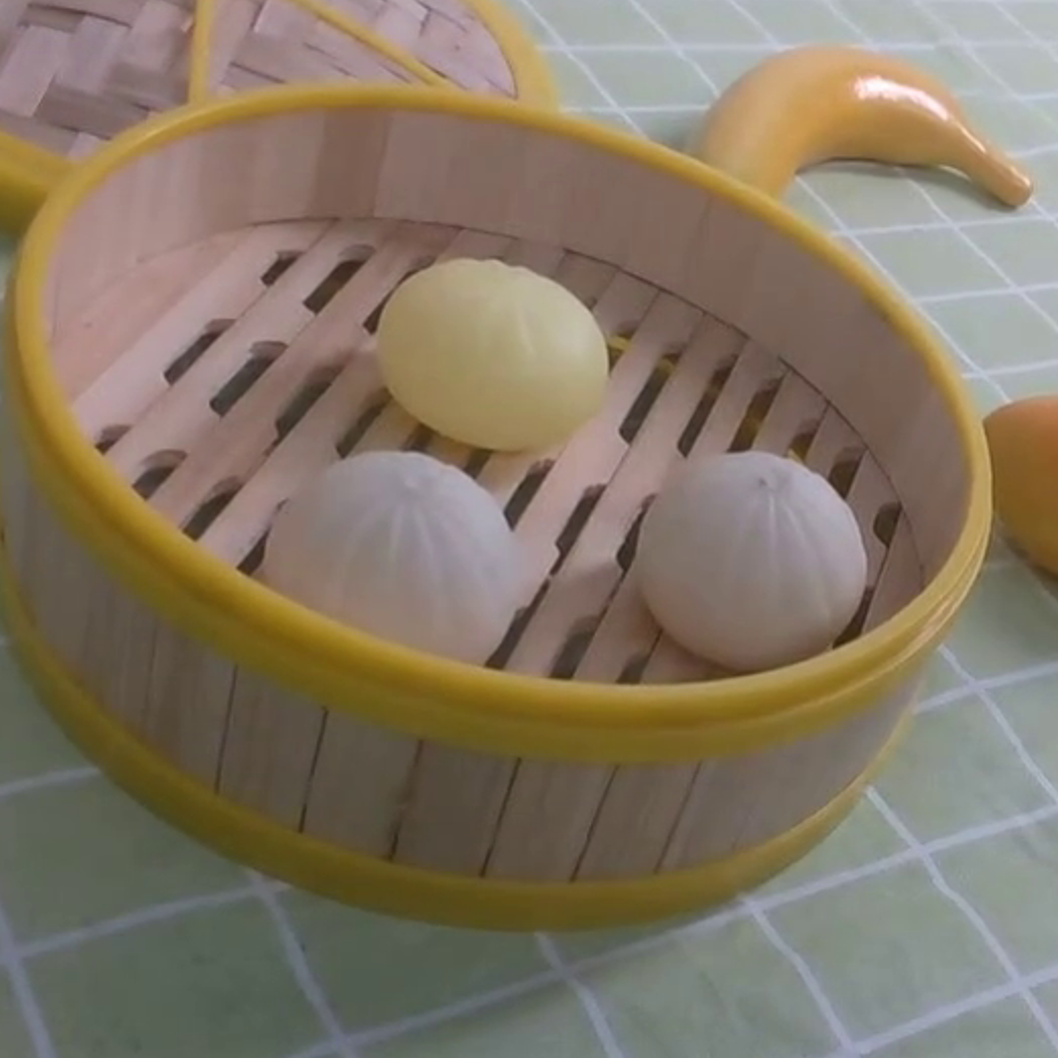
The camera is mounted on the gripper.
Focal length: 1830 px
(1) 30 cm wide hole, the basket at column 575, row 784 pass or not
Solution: Yep
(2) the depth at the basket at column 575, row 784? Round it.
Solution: 34 cm
